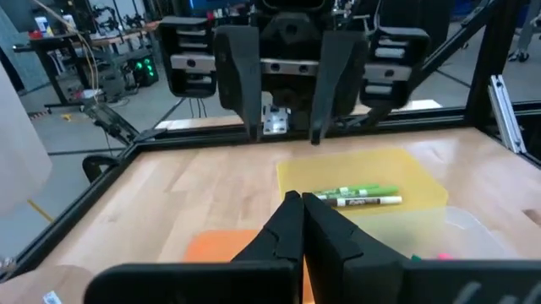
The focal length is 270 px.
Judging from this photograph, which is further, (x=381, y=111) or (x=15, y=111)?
(x=381, y=111)

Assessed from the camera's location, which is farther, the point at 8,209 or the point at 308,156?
the point at 308,156

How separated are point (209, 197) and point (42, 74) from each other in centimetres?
511.5

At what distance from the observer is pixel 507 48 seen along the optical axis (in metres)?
0.49

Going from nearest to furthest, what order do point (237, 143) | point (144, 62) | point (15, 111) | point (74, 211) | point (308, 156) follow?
1. point (15, 111)
2. point (74, 211)
3. point (308, 156)
4. point (237, 143)
5. point (144, 62)

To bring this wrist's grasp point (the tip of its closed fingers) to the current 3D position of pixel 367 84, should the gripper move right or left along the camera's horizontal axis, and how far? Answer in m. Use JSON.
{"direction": "right", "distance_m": 0.059}

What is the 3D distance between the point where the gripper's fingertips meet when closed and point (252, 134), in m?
0.05

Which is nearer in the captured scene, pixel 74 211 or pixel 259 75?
pixel 259 75

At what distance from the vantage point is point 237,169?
519mm

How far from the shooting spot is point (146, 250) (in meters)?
0.36

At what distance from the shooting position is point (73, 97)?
394.0cm

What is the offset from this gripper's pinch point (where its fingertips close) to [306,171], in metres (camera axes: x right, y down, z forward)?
(0.046, 0.009, 0.344)

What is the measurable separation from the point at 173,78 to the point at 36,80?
5.39 meters

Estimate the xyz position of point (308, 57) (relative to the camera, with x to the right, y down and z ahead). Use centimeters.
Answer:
(2.4, -6.7, 18.8)

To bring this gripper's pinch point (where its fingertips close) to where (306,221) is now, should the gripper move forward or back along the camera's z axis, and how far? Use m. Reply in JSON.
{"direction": "back", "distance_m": 0.025}

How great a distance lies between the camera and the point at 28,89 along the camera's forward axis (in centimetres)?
414.1

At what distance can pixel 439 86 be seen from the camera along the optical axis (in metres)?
3.15

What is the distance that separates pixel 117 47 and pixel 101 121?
284.4 centimetres

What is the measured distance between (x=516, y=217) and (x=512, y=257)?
7.7 cm

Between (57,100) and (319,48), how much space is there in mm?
5037

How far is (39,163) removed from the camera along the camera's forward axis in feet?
0.66

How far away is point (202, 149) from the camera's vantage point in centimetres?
60.5

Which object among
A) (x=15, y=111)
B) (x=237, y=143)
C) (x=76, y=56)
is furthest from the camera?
(x=76, y=56)

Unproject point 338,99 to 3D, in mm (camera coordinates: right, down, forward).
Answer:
(43, -36, 178)

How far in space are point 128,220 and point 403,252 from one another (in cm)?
38.4

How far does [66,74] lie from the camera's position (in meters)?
3.93

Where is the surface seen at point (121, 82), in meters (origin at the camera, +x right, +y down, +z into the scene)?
(-2.385, -1.143, 4.278)
